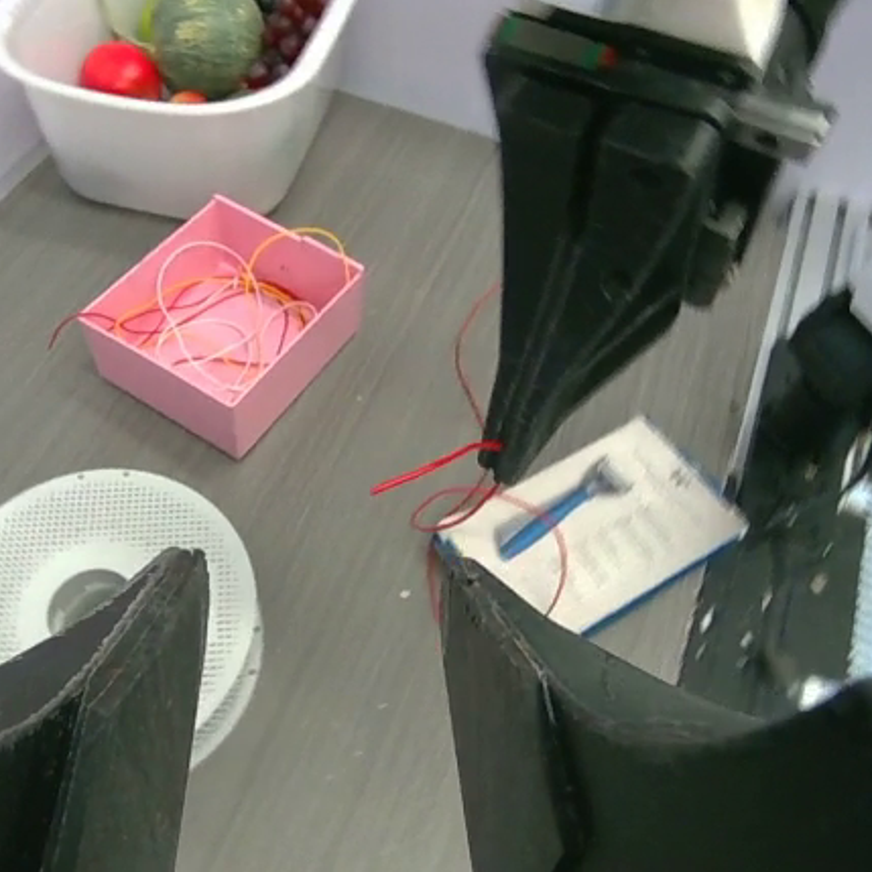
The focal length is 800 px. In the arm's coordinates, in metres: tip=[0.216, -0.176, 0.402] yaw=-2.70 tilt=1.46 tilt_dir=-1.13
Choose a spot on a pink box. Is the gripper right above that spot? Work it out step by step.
Pink box: at (222, 405)
Spot straight below the gripper: (331, 858)
Offset right in the picture ≈ -0.076 m
Offset up in the picture ≈ 0.278 m
Picture right, in the arm's axes = (cos(yaw), sin(yaw)) = (cos(-2.70), sin(-2.70)) = (-0.904, -0.427)
Picture up, in the arm's axes = (-sin(yaw), cos(yaw)) = (0.427, -0.904)
Move = offset right × picture right + offset up × picture up = -0.076 × (-0.904, -0.427) + 0.278 × (0.427, -0.904) = (0.187, -0.219) m
Target = tip + move = (0.216, -0.176) + (0.187, -0.219) = (0.403, -0.395) m
Length of the move = √(0.187² + (-0.219)²) = 0.288 m
Lined up (within 0.02 m)? 0.288 ≥ 0.02, so no
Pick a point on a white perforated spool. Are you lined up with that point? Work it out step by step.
White perforated spool: at (96, 519)
Spot straight below the gripper: (331, 858)
Offset right in the picture ≈ -0.151 m
Offset up in the picture ≈ 0.190 m
Picture right, in the arm's axes = (cos(yaw), sin(yaw)) = (cos(-2.70), sin(-2.70)) = (-0.904, -0.427)
Picture up, in the arm's axes = (-sin(yaw), cos(yaw)) = (0.427, -0.904)
Move = offset right × picture right + offset up × picture up = -0.151 × (-0.904, -0.427) + 0.190 × (0.427, -0.904) = (0.218, -0.107) m
Target = tip + move = (0.216, -0.176) + (0.218, -0.107) = (0.434, -0.283) m
Length of the move = √(0.218² + (-0.107)²) = 0.243 m
Lined up (within 0.02 m)? 0.243 ≥ 0.02, so no
